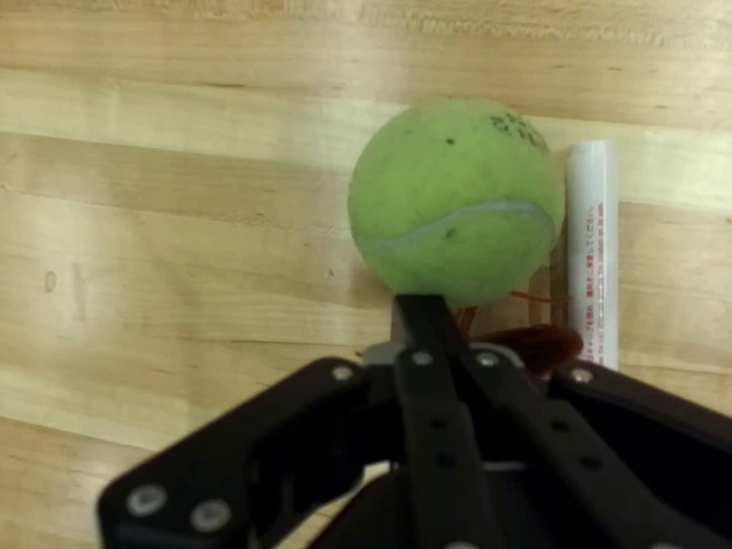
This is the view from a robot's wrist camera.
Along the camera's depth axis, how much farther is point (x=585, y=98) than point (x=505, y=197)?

about 0.060 m

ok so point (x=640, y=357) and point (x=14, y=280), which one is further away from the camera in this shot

point (x=14, y=280)

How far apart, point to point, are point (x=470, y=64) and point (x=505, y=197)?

about 0.085 m

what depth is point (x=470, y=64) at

about 0.203 m

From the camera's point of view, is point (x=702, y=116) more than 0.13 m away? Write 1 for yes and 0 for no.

1

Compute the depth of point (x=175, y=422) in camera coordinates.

about 0.239 m

